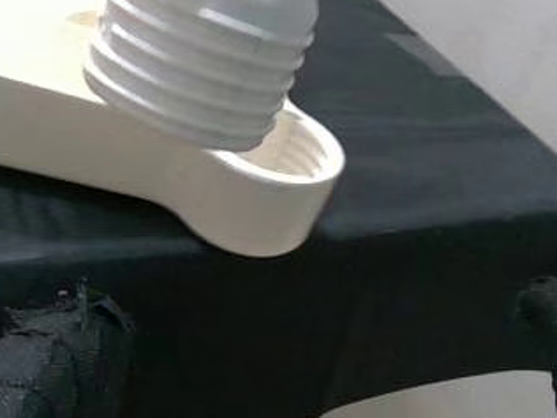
checking depth order, the spot at (392, 209) or the spot at (16, 344) nearer the camera? Answer in a sentence.

From the camera's viewpoint, the closer of the spot at (392, 209) and the spot at (16, 344) is the spot at (16, 344).

what depth is the spot at (372, 288) at
Answer in centimetres. Answer in a sentence.

Measured from the camera, the spot at (372, 288) is 29.3 cm away.

From where the camera stands, is the spot at (429, 152) or the spot at (476, 228) closer? Answer in a sentence.

Of the spot at (429, 152) and the spot at (476, 228), the camera is closer to the spot at (476, 228).

Using depth, how far is the spot at (429, 152) from the spot at (517, 48)? Answer in centimetres. Answer in a sentence.

Going straight from the spot at (429, 152) to the spot at (517, 48) covers 26.9 cm.

